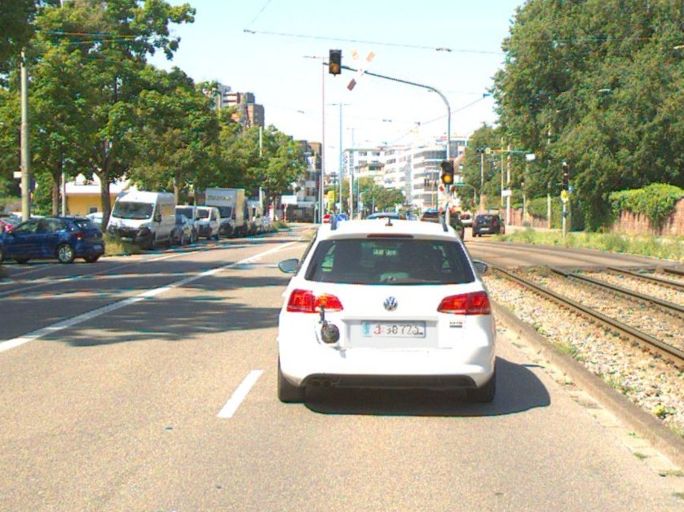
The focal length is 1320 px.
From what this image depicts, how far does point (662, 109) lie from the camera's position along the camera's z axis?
7718 cm

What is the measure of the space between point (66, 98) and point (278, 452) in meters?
46.2

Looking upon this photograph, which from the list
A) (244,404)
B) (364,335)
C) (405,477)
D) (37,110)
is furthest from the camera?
(37,110)

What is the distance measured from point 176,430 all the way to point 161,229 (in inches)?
2030

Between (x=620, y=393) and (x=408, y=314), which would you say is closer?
(x=408, y=314)

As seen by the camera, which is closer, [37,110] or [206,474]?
[206,474]

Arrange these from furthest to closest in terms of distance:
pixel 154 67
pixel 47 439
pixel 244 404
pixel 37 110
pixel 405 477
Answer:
pixel 154 67
pixel 37 110
pixel 244 404
pixel 47 439
pixel 405 477

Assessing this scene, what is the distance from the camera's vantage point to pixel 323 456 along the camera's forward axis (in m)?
8.44

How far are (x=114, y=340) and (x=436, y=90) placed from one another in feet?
89.8

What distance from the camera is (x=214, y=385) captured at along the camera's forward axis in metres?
11.7

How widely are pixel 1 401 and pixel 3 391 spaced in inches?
26.9

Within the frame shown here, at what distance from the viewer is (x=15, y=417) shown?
9.93 metres

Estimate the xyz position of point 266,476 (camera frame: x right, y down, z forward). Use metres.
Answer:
(-0.43, 1.22, 7.69)

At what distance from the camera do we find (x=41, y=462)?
26.7 feet

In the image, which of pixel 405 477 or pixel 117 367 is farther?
pixel 117 367

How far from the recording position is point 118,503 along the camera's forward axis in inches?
274

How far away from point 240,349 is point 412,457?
6790 millimetres

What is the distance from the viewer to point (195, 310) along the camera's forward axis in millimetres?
20435

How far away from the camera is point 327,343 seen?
9.47 meters

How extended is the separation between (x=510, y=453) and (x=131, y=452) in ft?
7.95

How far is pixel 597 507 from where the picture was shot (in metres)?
6.90

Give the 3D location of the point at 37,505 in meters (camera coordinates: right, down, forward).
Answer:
(-1.57, 1.23, 6.96)

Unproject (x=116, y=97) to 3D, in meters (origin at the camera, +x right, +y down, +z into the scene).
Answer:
(-11.14, -7.55, 65.76)
